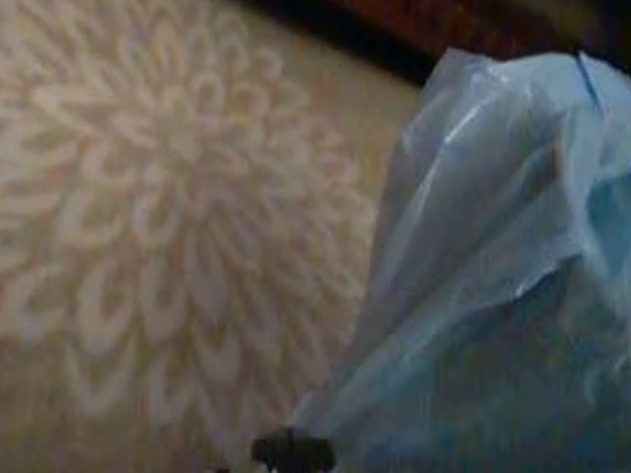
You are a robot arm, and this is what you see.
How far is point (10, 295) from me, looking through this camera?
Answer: Close to 0.359 m.
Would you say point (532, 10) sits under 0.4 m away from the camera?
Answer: no
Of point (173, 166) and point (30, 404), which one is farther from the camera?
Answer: Point (173, 166) lies farther out.
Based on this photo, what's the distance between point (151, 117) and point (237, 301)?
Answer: approx 0.152 m
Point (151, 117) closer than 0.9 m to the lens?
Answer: yes
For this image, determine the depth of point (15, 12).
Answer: Depth: 0.490 m.
